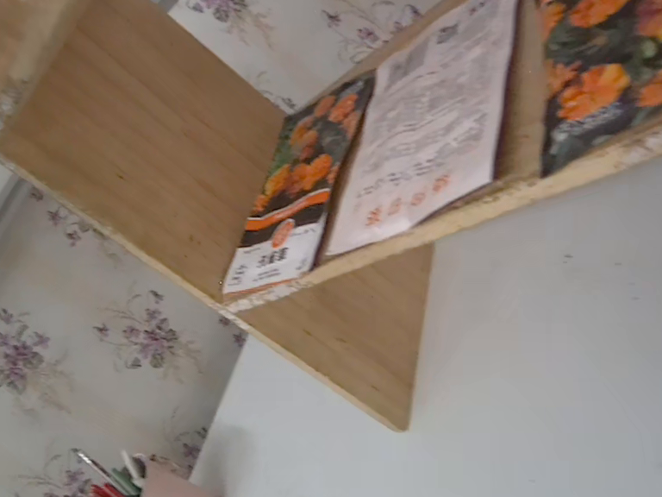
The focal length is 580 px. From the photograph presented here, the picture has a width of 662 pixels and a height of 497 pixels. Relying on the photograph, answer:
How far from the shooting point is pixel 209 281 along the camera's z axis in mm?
448

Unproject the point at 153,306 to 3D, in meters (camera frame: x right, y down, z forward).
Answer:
(-0.268, 0.081, 0.834)

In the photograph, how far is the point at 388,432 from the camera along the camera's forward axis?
0.568 m

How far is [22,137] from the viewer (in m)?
0.365

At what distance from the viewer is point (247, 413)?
2.445 ft

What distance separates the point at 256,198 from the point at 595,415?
28.2 cm

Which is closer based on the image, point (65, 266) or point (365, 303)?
point (365, 303)

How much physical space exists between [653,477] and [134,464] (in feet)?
1.590

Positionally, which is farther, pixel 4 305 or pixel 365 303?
pixel 4 305

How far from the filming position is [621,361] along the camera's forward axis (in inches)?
18.11

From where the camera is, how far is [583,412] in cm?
45.7

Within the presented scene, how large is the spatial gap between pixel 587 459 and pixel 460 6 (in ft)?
0.957

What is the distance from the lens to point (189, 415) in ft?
2.788

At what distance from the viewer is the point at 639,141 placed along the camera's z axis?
0.257 meters

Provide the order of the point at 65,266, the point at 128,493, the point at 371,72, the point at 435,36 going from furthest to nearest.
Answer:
the point at 65,266 → the point at 128,493 → the point at 371,72 → the point at 435,36

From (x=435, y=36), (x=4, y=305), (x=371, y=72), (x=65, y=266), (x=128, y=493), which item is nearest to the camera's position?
(x=435, y=36)

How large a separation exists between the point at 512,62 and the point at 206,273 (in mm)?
246

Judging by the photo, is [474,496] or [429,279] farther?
[429,279]

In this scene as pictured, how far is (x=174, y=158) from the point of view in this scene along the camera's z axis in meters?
0.452

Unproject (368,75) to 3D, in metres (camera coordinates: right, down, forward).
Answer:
(0.023, -0.122, 0.455)

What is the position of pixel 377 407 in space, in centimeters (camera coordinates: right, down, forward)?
(3.4, 12.9, 53.8)

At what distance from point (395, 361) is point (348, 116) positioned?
0.755 feet

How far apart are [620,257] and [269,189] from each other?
0.267 metres
